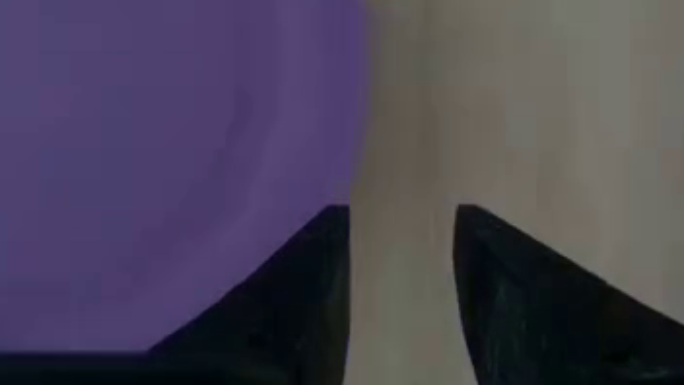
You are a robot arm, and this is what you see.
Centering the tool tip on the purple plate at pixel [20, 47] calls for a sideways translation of 11.4 cm left.
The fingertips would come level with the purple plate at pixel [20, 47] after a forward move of 9.4 cm.
